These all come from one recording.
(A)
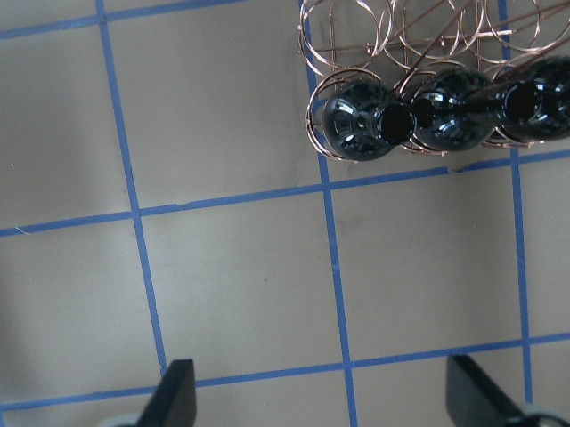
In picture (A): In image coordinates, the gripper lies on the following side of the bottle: left.
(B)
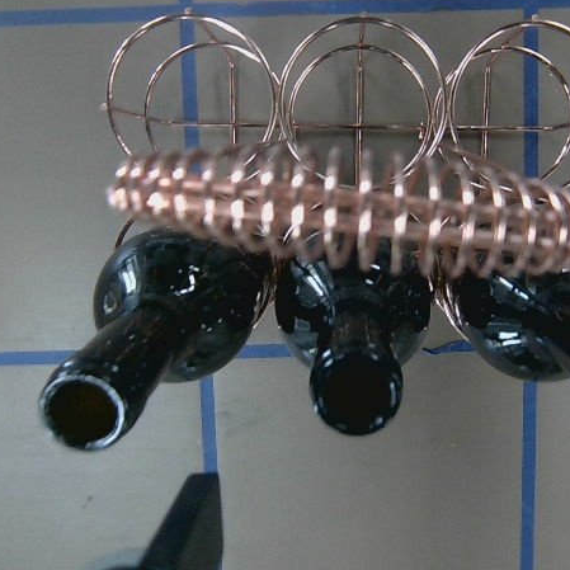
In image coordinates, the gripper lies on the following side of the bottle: right.
